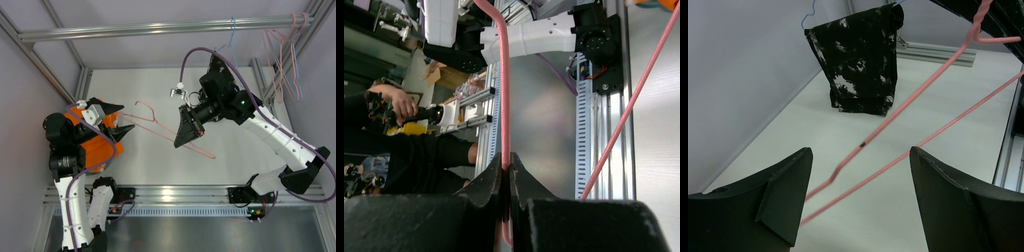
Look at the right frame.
Teleop check — nudging the hand 600 millimetres forward, would it still be short of the black white-speckled garment at pixel column 859, row 57?
1: No
2: Yes
Answer: 1: No
From the jaws, how far left or right is the black white-speckled garment at pixel column 859, row 57?
Answer: 5 millimetres left
